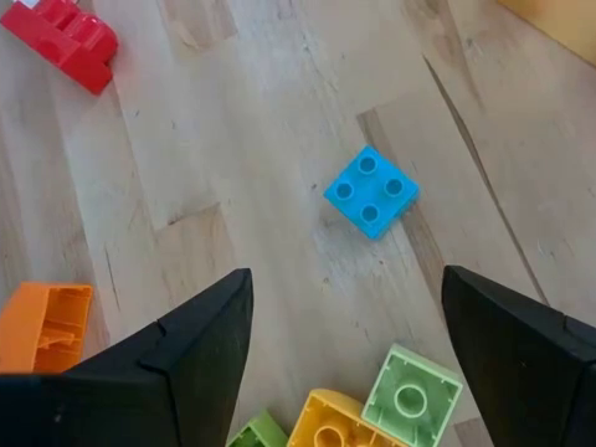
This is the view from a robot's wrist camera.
[request] From which side should air be blown at the red block @ (62, 44) to move it toward the photo's middle, right or left?
[reply] left
[request] After a horizontal flip of the picture, would the pale green block @ (415, 396) sit further to the right or left than the red block @ (62, 44)?
[reply] left
[request] In a horizontally flipped copy of this photo, which side would the blue block @ (369, 191) be on compared with the orange block @ (35, 328), right or left?
[reply] left
[request] From the camera, which is not to the right of the other, the blue block @ (369, 191) or the orange block @ (35, 328)?
[reply] the orange block
[request] Which direction, left or right, would a camera pan that heads away from the pale green block @ (415, 396)?
[reply] left
